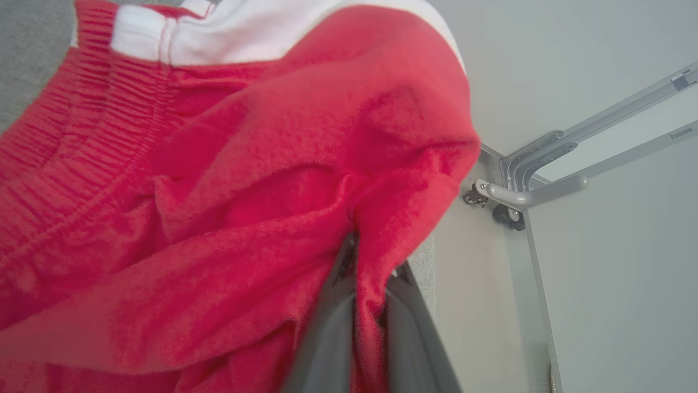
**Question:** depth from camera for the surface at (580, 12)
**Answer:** 51.1 cm

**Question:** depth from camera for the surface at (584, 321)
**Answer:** 56.1 cm

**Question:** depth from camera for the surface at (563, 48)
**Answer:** 57.1 cm

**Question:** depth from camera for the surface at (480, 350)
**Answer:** 63.3 cm

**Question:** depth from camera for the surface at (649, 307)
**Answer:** 47.5 cm

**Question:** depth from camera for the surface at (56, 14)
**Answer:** 13.3 cm

